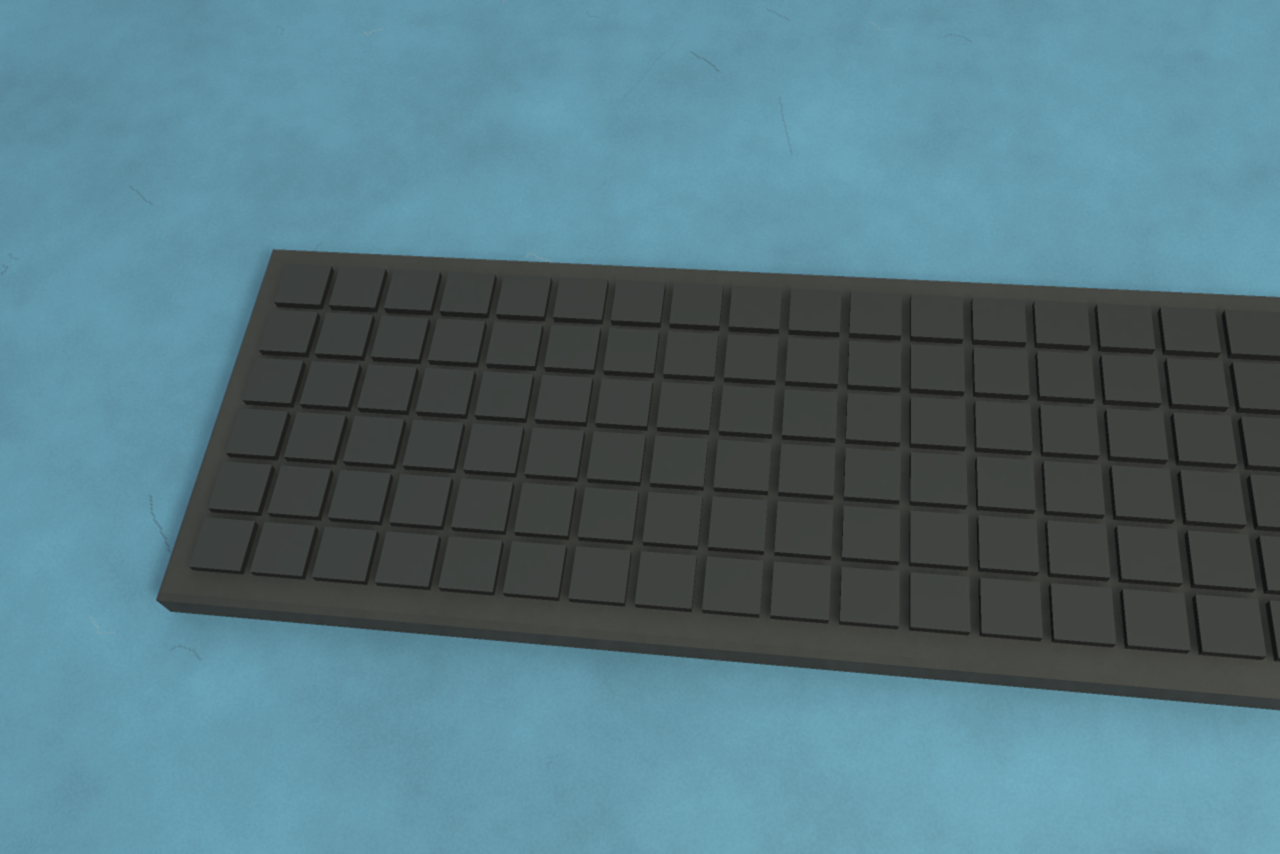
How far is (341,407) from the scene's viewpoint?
0.361 meters

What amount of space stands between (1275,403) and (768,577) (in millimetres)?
159

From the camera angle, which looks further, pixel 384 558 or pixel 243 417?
pixel 243 417

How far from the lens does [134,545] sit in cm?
36.2

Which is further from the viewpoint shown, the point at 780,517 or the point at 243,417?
the point at 243,417

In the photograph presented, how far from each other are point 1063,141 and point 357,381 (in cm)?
26.3

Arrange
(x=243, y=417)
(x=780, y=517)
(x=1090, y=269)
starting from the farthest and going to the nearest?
(x=1090, y=269) > (x=243, y=417) > (x=780, y=517)

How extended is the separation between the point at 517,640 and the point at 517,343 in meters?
0.095

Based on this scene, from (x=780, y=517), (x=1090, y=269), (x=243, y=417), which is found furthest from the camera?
(x=1090, y=269)

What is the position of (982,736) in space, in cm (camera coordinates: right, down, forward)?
(9.4, 8.5, 31.3)

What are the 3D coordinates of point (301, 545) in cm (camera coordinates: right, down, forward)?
(-10.0, 3.5, 33.8)

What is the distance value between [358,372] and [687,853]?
7.02 inches

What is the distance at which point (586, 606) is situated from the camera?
326mm

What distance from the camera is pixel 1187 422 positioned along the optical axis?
0.336 meters

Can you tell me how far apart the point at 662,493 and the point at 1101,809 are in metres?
0.145

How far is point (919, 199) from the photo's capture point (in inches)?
15.92

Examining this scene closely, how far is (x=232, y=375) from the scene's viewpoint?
0.374 meters

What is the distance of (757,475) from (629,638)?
6.1 centimetres

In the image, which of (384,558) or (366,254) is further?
(366,254)

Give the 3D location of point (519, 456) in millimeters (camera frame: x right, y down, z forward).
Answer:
(-37, 9, 350)

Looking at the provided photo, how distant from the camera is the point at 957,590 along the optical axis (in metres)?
0.316

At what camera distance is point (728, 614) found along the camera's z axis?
0.320 metres

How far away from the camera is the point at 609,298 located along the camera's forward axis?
0.377 metres
